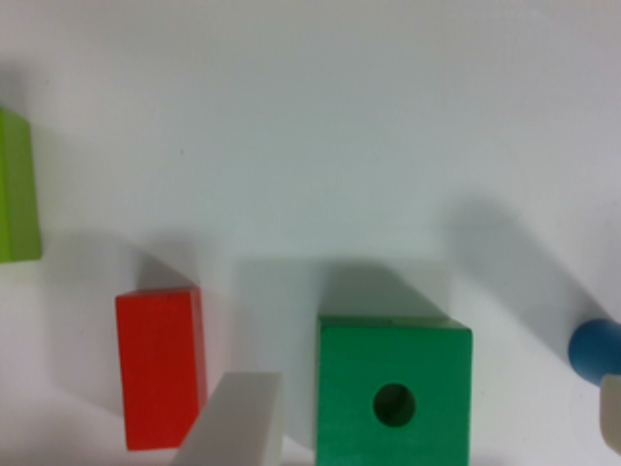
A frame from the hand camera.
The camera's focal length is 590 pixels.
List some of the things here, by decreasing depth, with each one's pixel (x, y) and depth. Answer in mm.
1. green cube with hole: [391, 391]; 256 mm
2. blue cylinder: [594, 350]; 245 mm
3. lime green block: [20, 233]; 239 mm
4. red rectangular block: [160, 331]; 232 mm

